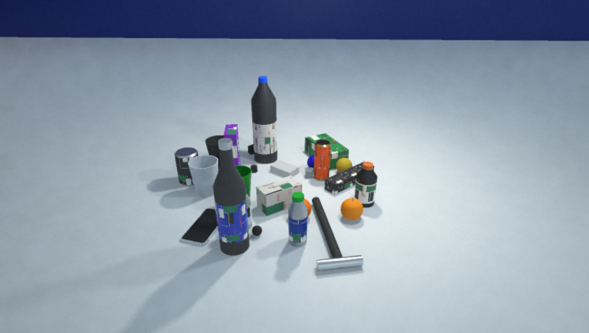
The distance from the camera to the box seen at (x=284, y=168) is 1.28 metres.
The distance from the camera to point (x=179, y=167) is 1.20 metres.
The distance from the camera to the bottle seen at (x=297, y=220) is 0.93 metres.
